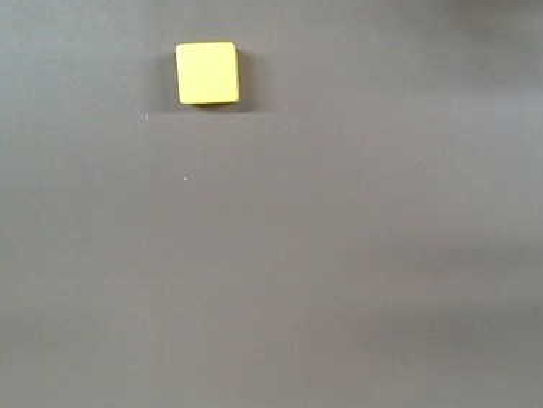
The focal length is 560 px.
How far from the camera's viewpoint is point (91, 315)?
568 millimetres

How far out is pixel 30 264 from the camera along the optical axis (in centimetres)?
55.9

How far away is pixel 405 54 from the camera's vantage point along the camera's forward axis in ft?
1.732

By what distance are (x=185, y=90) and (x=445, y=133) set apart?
0.826ft

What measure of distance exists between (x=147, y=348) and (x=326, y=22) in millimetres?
368

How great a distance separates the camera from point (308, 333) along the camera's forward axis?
57.3 centimetres

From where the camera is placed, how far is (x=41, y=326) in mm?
570

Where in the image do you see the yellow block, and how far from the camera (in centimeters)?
(209, 72), 47.6 centimeters

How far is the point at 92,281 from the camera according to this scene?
0.562m

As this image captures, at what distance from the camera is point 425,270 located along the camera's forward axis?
1.845ft

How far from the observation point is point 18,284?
0.562m

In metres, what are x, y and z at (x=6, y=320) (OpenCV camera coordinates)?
(-0.269, 0.119, 0.569)

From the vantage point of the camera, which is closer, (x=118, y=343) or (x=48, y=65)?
(x=48, y=65)

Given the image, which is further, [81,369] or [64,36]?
[81,369]

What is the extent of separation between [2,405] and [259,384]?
0.894 feet

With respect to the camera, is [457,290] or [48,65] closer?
[48,65]

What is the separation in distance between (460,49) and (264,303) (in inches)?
12.30

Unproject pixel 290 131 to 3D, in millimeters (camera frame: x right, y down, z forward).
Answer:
(18, -69, 540)
